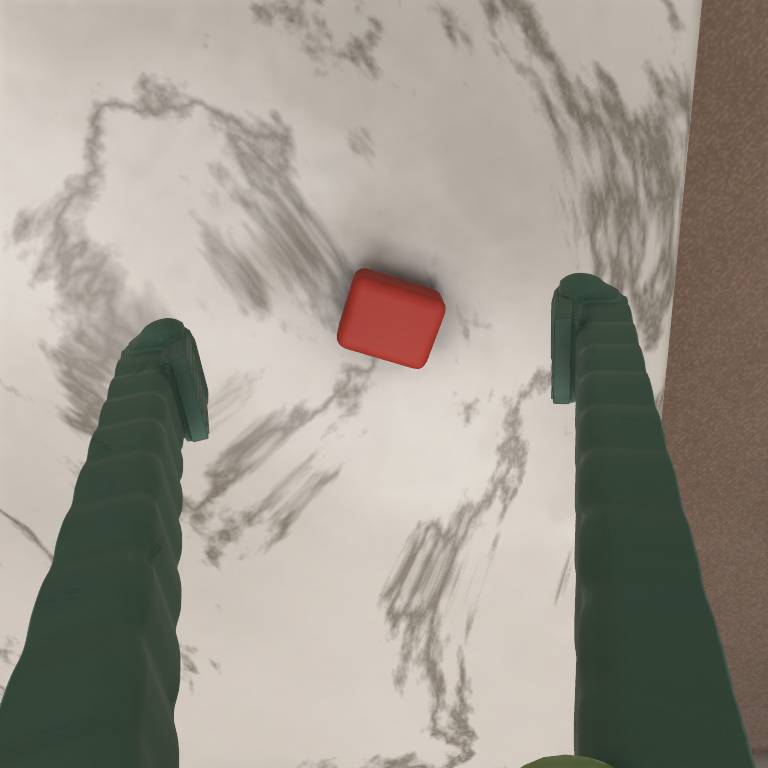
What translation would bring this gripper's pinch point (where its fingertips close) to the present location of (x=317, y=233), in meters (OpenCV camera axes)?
(-0.031, -0.062, 0.064)

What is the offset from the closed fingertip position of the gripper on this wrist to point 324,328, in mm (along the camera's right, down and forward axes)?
(-30, -14, 85)

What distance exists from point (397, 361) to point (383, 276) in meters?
0.04

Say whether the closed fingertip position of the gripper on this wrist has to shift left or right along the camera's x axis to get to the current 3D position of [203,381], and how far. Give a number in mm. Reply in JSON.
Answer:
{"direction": "left", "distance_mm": 69}

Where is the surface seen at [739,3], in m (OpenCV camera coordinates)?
(0.580, -0.621, 0.921)

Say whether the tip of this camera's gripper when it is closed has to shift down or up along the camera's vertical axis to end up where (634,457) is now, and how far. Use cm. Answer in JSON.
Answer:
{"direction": "down", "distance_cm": 3.2}

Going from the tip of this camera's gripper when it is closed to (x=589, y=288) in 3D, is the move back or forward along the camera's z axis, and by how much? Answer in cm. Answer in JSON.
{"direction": "back", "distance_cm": 2.7}

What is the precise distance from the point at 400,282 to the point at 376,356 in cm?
4.0

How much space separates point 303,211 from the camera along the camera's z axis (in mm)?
293

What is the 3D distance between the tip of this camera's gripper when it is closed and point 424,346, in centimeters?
6.3

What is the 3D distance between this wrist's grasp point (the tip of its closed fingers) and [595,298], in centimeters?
8.7

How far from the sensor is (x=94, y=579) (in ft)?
0.32

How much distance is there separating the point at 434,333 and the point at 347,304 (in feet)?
0.15

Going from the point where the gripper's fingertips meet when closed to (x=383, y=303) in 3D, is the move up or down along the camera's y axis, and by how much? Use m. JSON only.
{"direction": "up", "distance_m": 0.023}

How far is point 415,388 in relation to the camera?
1.094 ft

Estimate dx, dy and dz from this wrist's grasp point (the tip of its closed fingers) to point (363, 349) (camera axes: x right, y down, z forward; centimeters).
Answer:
(-0.7, -0.1, 5.9)

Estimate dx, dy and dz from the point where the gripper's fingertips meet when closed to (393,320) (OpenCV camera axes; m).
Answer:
(0.009, -0.015, 0.052)

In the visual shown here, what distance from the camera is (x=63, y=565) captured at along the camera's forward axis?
0.10 m

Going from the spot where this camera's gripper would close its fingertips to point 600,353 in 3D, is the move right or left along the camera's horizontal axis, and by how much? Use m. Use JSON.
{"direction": "right", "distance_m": 0.066}

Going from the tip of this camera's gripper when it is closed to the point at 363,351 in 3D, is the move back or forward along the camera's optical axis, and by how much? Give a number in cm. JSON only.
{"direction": "forward", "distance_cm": 6.0}
